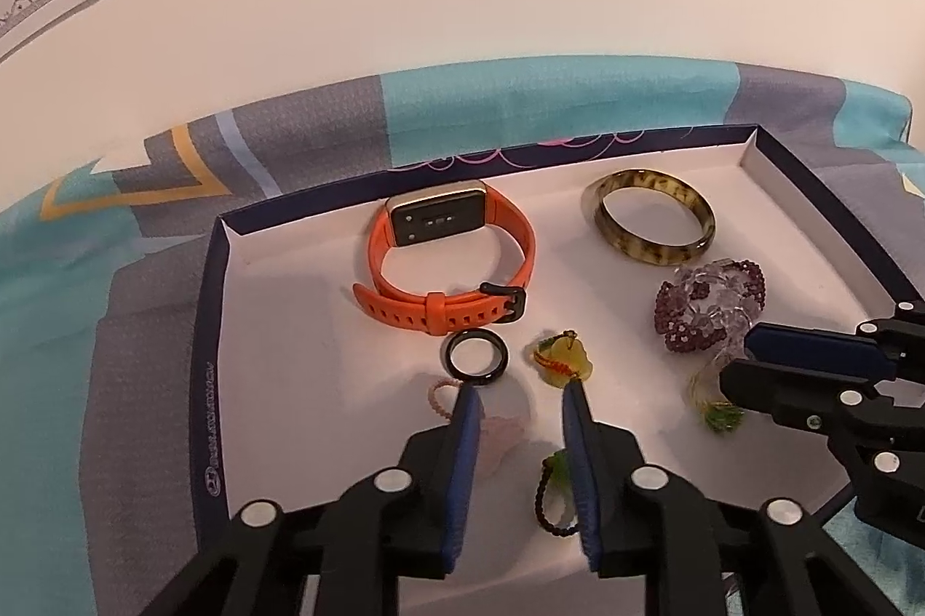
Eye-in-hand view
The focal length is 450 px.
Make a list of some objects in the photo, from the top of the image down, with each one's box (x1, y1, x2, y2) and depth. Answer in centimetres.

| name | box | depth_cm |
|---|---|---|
| brown patterned bangle | [594, 169, 715, 266] | 19.0 |
| orange smartwatch | [353, 181, 536, 336] | 17.9 |
| purple beaded bracelet | [654, 260, 766, 353] | 16.5 |
| yellow pendant | [532, 330, 593, 388] | 15.0 |

